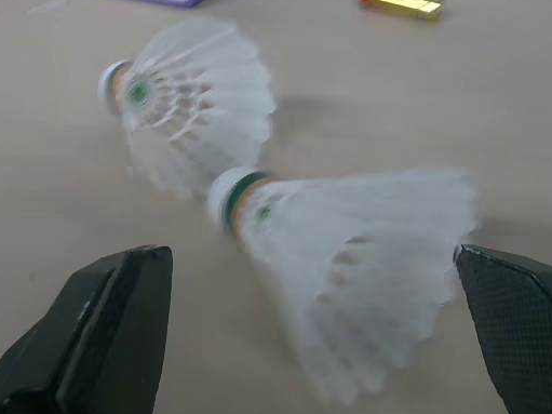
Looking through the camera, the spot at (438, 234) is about 4.0 in away.
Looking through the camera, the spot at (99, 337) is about 2.4 in away.
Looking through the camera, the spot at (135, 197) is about 6.4 in away.
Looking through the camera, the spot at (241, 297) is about 4.8 in away.
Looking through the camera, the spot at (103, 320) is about 2.5 in away.
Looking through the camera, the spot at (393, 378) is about 4.0 in away.
